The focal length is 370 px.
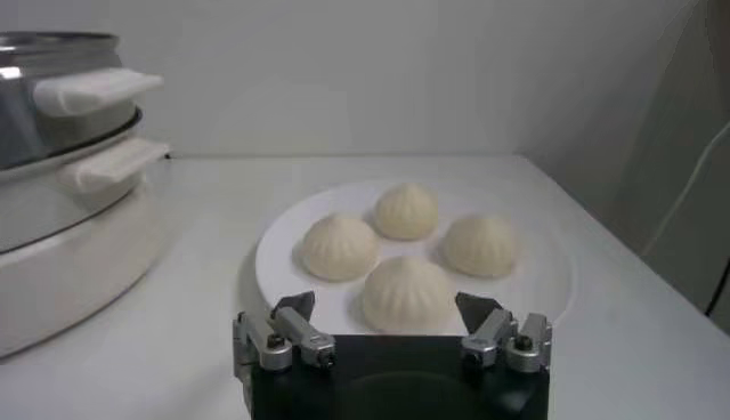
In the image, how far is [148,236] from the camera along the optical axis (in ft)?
1.312

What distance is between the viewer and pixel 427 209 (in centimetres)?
45.2

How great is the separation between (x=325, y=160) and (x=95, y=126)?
0.431 metres

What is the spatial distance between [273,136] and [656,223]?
32.26 inches

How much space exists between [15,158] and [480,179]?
600 mm

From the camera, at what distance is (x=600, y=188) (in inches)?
29.63

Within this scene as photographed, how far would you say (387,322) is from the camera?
31.7cm

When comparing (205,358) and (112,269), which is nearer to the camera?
(205,358)

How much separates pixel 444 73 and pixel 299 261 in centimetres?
41.1

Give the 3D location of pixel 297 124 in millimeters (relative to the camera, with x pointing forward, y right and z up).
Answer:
(660, -128, 153)

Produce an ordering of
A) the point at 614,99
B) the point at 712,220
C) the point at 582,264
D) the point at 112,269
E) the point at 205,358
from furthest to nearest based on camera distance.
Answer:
the point at 712,220 → the point at 614,99 → the point at 582,264 → the point at 112,269 → the point at 205,358

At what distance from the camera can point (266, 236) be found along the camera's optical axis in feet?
1.438

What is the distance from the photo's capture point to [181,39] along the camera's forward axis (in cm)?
58.7

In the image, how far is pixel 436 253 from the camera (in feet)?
1.477

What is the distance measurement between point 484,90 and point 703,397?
0.502 m

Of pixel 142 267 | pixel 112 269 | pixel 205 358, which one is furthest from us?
pixel 142 267

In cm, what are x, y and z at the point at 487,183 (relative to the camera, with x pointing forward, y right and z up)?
(64.6, 20.5, 4.9)

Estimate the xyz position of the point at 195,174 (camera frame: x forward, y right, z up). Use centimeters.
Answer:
(65.5, -30.6, 6.6)

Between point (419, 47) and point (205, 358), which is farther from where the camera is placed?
point (419, 47)

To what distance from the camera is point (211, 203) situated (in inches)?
22.20

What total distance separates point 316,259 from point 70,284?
0.211m

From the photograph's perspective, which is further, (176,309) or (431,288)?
(176,309)

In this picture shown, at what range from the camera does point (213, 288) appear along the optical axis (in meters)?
0.394
